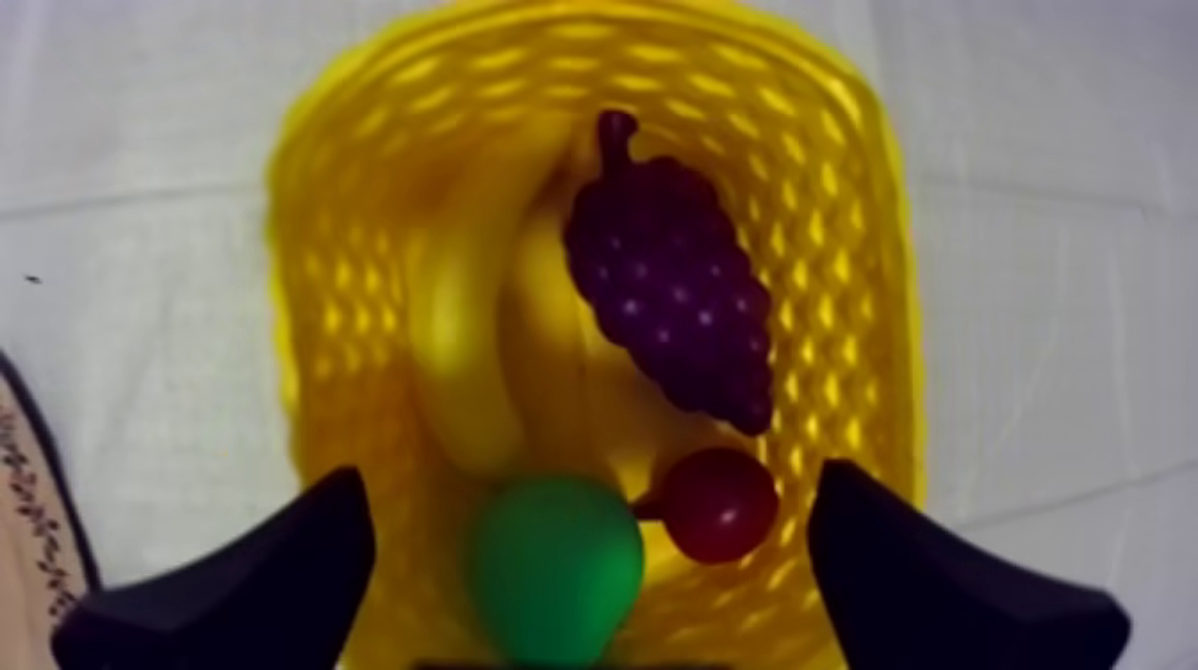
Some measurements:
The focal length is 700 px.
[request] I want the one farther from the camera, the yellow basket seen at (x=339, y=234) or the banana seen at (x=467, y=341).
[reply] The banana, I'd say.
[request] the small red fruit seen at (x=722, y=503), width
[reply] Approximately 4.5 cm.
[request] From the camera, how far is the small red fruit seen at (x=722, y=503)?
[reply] It's roughly 24.4 cm from the lens.
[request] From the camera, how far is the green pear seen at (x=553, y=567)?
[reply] Around 21.3 cm.
